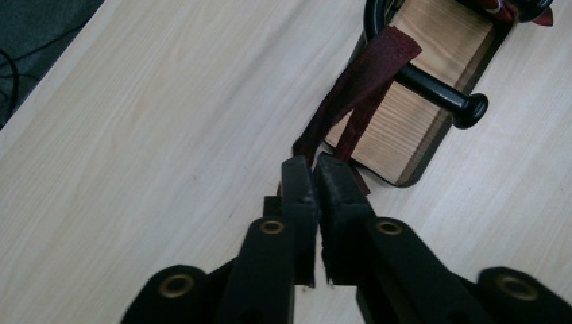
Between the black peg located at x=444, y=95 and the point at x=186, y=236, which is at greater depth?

The point at x=186, y=236 is the farther one.

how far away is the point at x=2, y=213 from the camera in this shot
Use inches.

11.8 in.

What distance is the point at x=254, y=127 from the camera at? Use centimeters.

Roughly 29.6 cm from the viewpoint.

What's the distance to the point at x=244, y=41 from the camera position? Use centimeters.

It's about 30.8 cm away.

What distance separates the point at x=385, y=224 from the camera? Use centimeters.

I'd estimate 7.5 cm.

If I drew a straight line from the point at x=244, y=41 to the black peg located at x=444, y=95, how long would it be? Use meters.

Straight line: 0.252 m.

